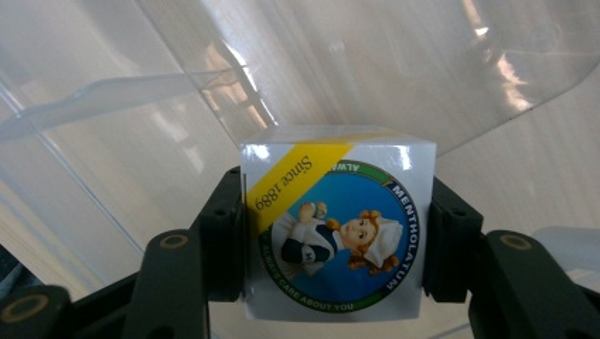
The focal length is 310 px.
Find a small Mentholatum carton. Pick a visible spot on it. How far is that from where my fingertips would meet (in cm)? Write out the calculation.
Where the fingertips would meet: pixel (323, 187), depth ≈ 11.2 cm
Small Mentholatum carton: pixel (338, 180), depth ≈ 7.7 cm
Ahead = object depth − fingertip depth = 7.7 − 11.2 = -3.5 cm
Right of the fingertips ≈ 0.1 cm
Down from the fingertips ≈ -0.4 cm
Distance = √(ahead² + right² + down²) = √((-3.5)² + 0.1² + (-0.4)²) = 3.5 cm
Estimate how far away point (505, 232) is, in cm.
7.3
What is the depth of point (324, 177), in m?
0.08
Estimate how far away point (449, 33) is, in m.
0.14
